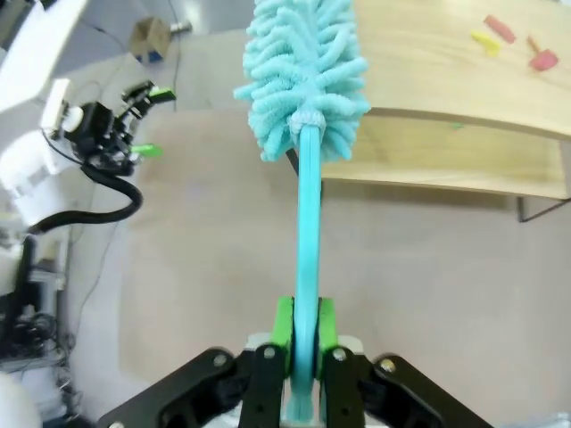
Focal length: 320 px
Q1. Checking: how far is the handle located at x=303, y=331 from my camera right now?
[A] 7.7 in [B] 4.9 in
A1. B

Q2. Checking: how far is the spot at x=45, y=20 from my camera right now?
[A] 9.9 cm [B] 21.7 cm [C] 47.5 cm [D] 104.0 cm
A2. D

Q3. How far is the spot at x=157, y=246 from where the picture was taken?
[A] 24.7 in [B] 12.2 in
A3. A

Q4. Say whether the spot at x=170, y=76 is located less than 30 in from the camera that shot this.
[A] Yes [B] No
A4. B

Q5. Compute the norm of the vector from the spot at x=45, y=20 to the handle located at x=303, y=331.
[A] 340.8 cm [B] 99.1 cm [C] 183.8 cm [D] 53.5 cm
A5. C

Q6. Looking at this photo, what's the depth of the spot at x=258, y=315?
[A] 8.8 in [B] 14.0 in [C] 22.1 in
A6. C

